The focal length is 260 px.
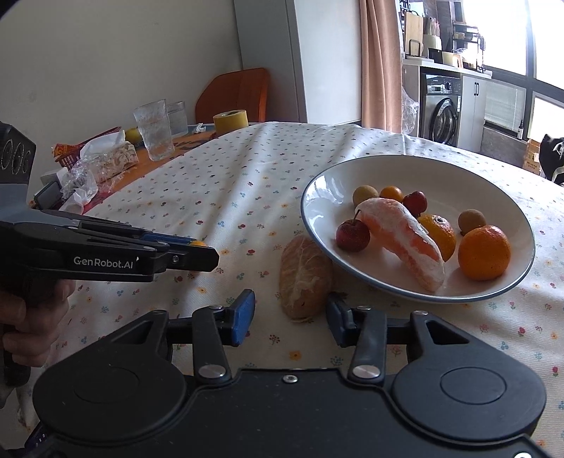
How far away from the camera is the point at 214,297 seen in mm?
191

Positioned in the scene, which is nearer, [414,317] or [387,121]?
[414,317]

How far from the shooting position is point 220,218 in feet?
0.885

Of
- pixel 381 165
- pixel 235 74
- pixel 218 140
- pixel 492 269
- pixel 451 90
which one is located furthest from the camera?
pixel 451 90

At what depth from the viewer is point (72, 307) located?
185 mm

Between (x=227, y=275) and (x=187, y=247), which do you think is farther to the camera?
(x=227, y=275)

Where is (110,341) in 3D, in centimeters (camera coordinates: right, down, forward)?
(-5.4, 3.3, 6.0)

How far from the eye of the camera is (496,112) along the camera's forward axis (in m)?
1.812

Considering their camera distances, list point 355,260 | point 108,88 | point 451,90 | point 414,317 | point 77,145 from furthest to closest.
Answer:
point 451,90 > point 108,88 > point 77,145 > point 355,260 > point 414,317

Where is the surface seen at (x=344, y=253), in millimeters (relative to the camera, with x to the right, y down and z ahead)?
(42, 16, 200)

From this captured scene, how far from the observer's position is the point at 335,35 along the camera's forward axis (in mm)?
884

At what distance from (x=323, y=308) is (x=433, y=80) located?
176.9 cm

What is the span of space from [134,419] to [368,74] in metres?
1.336

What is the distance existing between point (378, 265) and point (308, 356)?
3.44 inches

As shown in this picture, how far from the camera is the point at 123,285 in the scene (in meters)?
0.208

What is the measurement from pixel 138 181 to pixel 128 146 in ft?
0.602

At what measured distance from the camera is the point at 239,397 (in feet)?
0.158

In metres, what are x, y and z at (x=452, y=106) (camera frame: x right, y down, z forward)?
(1.202, -0.935, 1.502)

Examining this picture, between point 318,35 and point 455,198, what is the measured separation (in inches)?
38.94

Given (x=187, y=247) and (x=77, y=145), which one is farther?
(x=77, y=145)

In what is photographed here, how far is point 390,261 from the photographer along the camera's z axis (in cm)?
19.3

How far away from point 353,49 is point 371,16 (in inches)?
8.32

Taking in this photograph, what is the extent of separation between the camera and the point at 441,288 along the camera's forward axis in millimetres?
164
